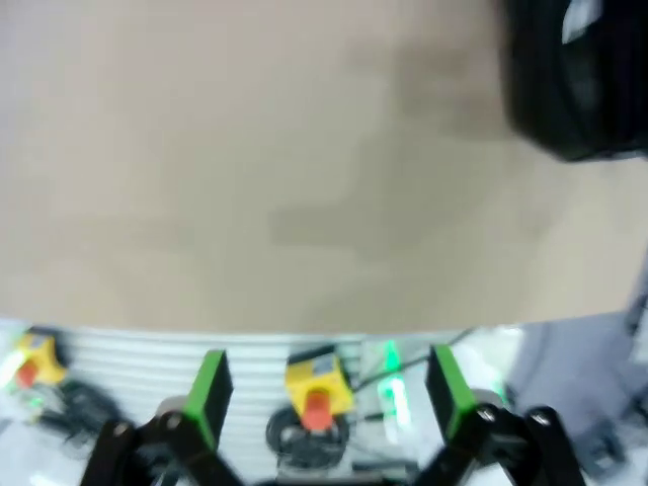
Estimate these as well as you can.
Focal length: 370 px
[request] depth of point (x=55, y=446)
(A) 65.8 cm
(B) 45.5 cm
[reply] A
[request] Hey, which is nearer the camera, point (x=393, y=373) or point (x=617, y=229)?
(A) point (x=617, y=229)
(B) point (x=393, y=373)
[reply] A
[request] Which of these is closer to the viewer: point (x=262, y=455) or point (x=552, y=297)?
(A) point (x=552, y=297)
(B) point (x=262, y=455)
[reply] A
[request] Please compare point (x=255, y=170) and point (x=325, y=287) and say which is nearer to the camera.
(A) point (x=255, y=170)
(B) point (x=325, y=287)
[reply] A
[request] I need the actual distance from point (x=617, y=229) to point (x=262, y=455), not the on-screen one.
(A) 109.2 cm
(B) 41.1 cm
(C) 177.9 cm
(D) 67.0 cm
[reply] D
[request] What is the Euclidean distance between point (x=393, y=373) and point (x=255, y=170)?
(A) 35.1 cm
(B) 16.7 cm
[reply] A
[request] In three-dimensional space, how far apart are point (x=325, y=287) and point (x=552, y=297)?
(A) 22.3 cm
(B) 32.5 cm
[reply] A
